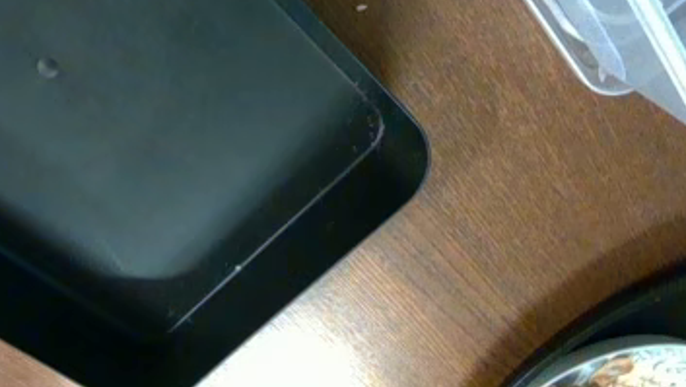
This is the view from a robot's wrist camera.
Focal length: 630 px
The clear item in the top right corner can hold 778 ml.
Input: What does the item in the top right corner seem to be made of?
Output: It seems to be made of clear plastic.
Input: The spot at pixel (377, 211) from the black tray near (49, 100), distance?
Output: 14.8 cm
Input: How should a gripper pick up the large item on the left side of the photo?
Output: Grip it by its raised rim and keep it level while lifting.
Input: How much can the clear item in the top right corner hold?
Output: 778 ml
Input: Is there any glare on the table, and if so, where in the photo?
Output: Yes, there is a bright patch of glare on the table near the bottom of the photo, left of center.
